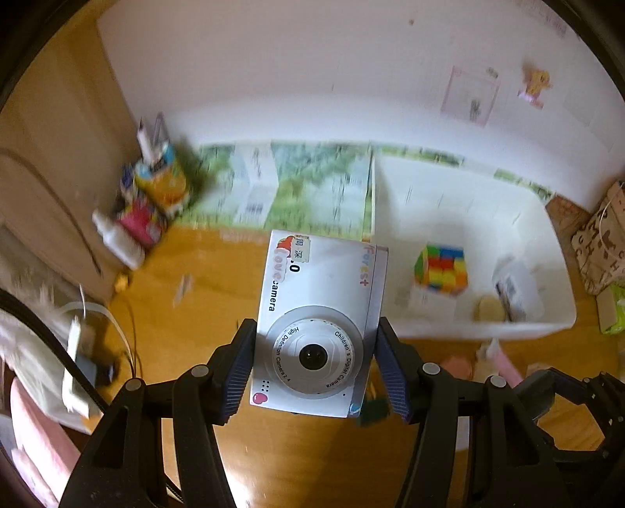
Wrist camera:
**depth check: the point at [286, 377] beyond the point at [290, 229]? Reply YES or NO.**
NO.

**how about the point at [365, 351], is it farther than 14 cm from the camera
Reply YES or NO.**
NO.

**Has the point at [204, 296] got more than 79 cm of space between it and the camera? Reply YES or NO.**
NO.

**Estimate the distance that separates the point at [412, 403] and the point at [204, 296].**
Just about 32.5 cm.

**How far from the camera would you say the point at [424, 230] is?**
It's roughly 34.9 cm from the lens.

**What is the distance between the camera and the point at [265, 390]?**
10.3 cm, roughly.

